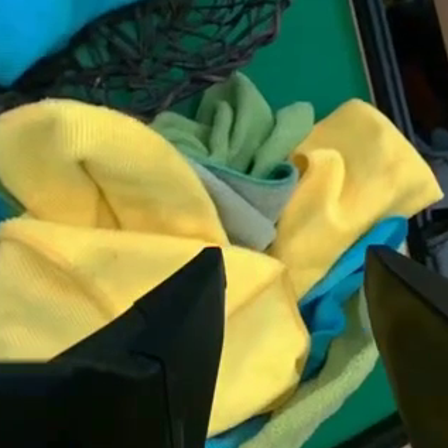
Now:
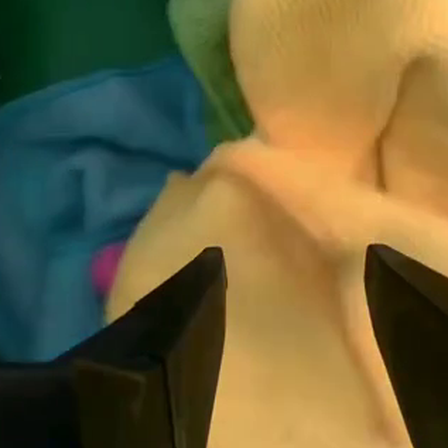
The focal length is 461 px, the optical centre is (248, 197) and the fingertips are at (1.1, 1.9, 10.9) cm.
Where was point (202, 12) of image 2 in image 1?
out of view
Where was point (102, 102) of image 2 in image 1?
out of view
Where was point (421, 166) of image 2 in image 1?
[130, 205]
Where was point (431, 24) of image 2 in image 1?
[77, 145]
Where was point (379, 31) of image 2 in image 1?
[57, 152]
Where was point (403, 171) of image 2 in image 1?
[123, 210]
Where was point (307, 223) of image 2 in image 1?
[52, 257]
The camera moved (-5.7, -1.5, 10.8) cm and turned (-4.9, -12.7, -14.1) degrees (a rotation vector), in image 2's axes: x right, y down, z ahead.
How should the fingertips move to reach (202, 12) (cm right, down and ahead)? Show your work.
In image 1: out of view, so can't triangulate
Estimated depth ≈ 13.8 cm
Right of the camera = (x - centre x) × depth / focal length = (202 - 248) × 13.8 / 461 = -1.4 cm
Down from the camera = (y - centre y) × depth / focal length = (12 - 197) × 13.8 / 461 = -5.5 cm
Offset = (right, down, depth) - fingertips = (-1.4, -5.5, 13.8) - (1.1, 1.9, 10.9) = (-2.5, -7.4, 2.9) cm
Between the fingers? no
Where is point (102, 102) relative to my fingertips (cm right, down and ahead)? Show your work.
In image 1: out of view, so can't triangulate
Estimated depth ≈ 18.0 cm
Right of the camera = (x - centre x) × depth / focal length = (102 - 248) × 18.0 / 461 = -5.7 cm
Down from the camera = (y - centre y) × depth / focal length = (102 - 197) × 18.0 / 461 = -3.7 cm
Offset = (right, down, depth) - fingertips = (-5.7, -3.7, 18.0) - (1.1, 1.9, 10.9) = (-6.8, -5.6, 7.1) cm
Between the fingers? no
